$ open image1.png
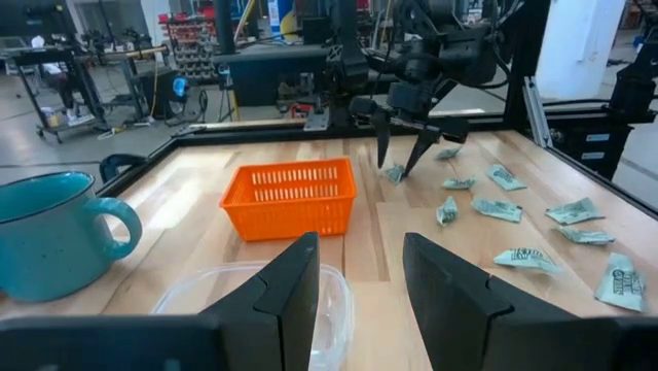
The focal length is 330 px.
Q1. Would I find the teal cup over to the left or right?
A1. left

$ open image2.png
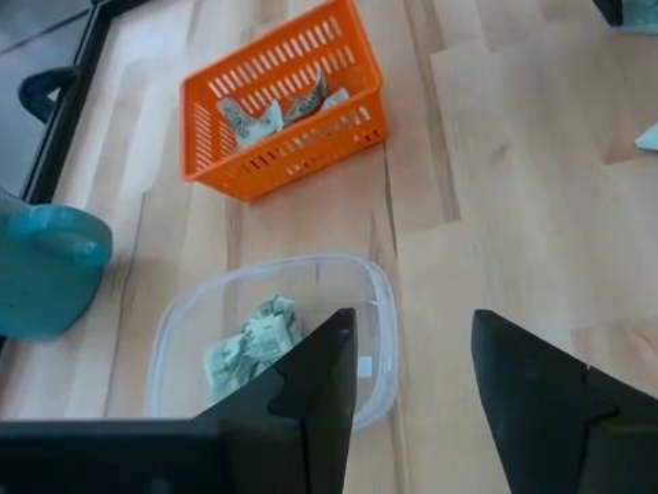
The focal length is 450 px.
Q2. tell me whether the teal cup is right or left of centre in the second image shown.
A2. left

